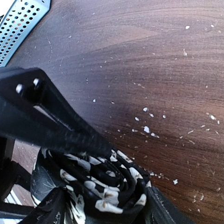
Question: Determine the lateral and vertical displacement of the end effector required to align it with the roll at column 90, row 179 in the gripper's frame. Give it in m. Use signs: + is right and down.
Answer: [-0.008, -0.022]

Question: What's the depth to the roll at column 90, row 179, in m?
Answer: 0.079

